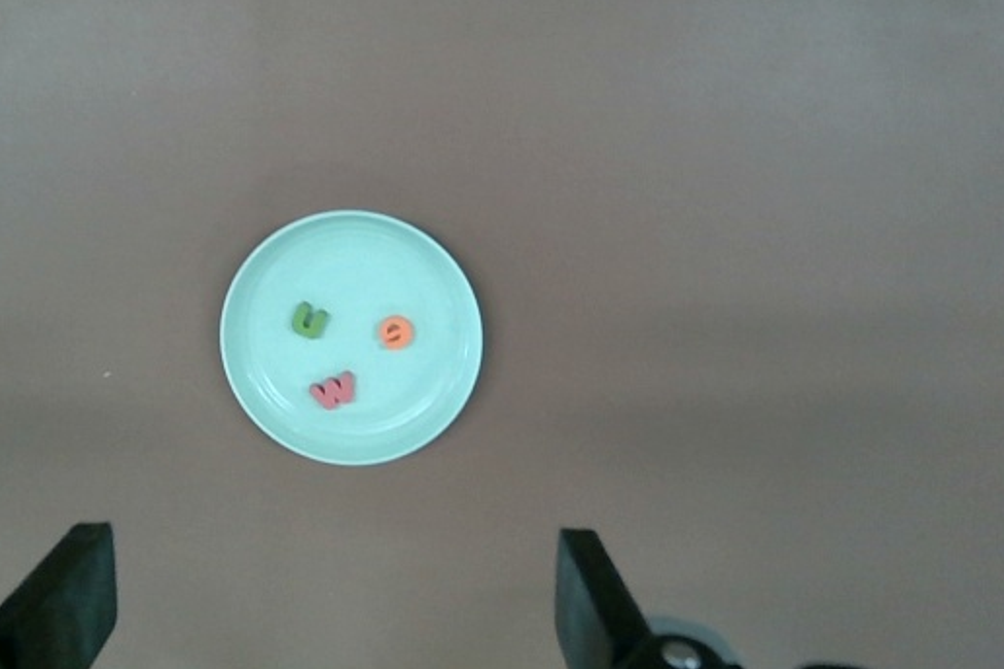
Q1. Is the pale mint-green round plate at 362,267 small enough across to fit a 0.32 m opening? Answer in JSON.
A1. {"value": true}

